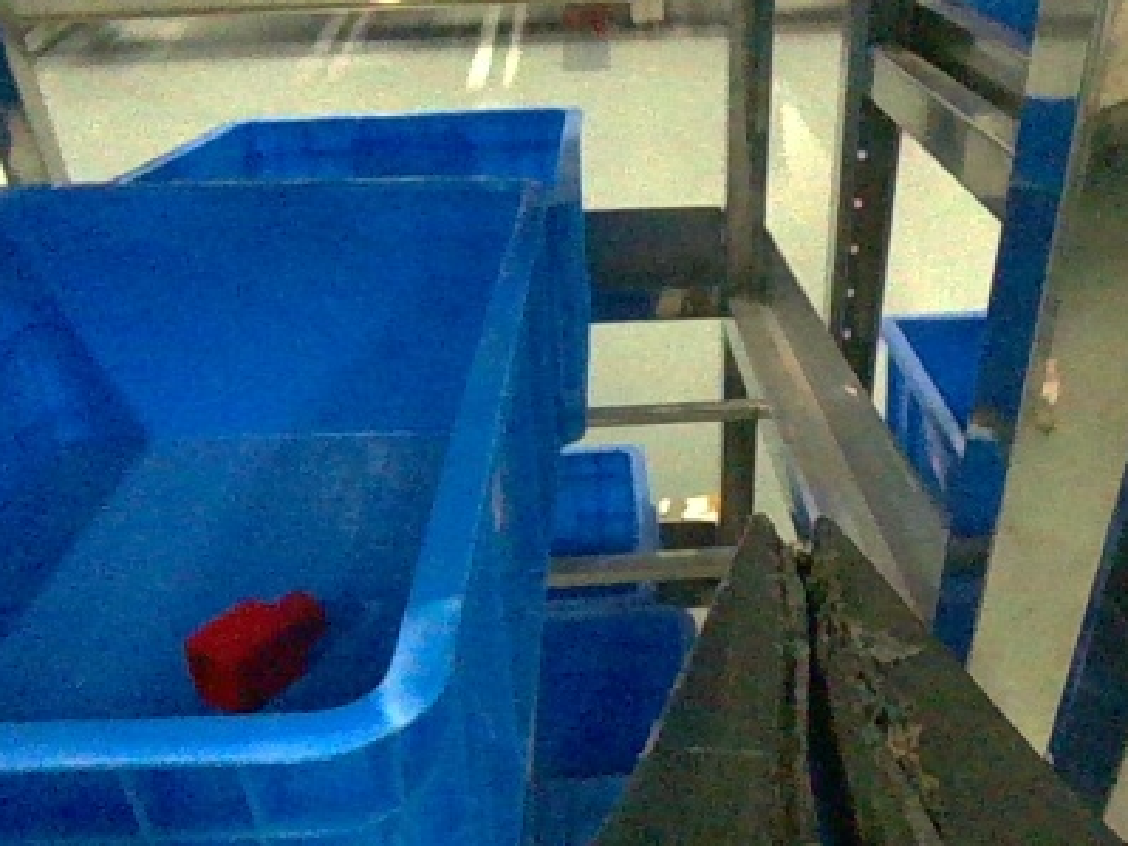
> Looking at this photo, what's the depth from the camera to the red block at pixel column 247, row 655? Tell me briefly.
Roughly 479 mm from the viewpoint.
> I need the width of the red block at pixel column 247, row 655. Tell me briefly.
Close to 43 mm.
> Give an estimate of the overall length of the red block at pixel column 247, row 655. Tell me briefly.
Roughly 62 mm at its longest.
